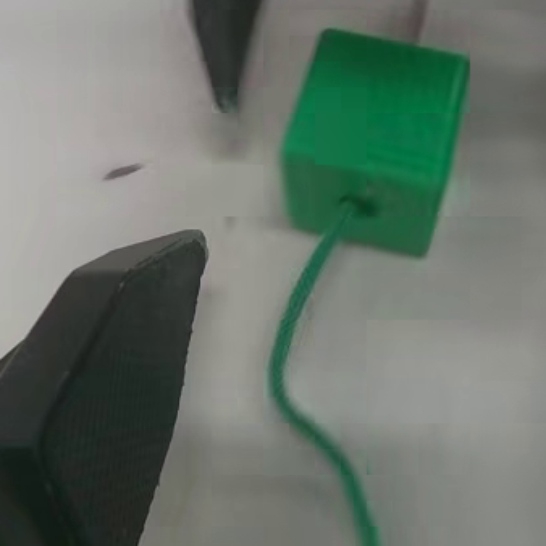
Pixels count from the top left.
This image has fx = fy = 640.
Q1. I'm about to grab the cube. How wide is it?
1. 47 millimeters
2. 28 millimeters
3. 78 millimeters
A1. 2

